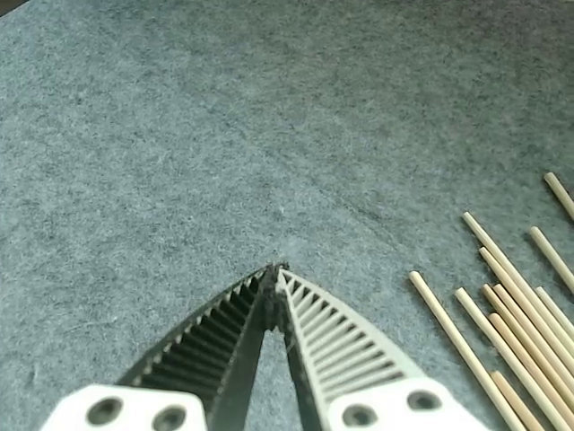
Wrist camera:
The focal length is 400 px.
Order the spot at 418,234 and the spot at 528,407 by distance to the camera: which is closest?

The spot at 528,407

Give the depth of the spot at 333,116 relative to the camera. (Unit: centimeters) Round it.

29 centimetres

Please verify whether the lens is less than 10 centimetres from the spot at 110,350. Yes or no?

No

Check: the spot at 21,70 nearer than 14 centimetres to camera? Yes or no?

No

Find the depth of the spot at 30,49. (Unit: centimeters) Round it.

32 centimetres

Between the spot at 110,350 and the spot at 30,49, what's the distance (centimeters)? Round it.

25 centimetres

